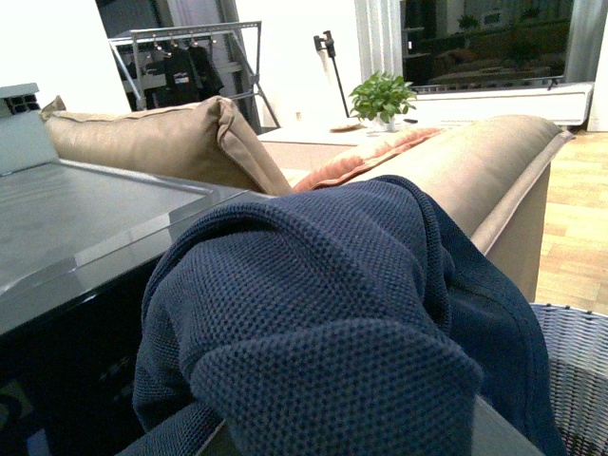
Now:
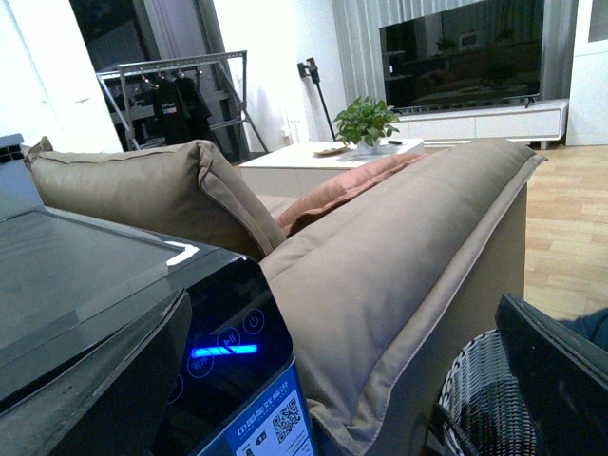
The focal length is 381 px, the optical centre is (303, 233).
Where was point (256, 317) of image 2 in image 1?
hidden
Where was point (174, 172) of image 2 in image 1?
[192, 129]
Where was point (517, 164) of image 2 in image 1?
[544, 140]
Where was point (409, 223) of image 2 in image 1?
[435, 191]
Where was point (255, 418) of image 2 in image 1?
hidden
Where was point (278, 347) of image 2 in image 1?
hidden
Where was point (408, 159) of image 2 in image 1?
[428, 132]
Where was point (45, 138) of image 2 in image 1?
[58, 97]
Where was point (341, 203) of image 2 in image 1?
[359, 173]
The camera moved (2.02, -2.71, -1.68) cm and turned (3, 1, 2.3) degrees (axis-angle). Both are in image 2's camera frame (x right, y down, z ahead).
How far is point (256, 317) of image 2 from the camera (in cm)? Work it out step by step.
In image 1: hidden, so can't triangulate
Estimated depth: about 27.4 cm
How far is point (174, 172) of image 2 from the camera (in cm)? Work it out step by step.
In image 1: (192, 129)
Lens distortion: small
Without the rotation = (192, 129) rotated by (-3, -1, -2.3) degrees = (183, 154)
Disparity in y = 154 - 172 = -18 px
Pixels from centre = 154 - 233 = -79 px
Depth = (focal length * move down - pixels from centre * move ahead) / disparity = (381 * (-2.71) - (-79) * (-1.68)) / (-18) = (-1032.51 - 132.72) / (-18) = -1165.23 / (-18) = 64.7 cm
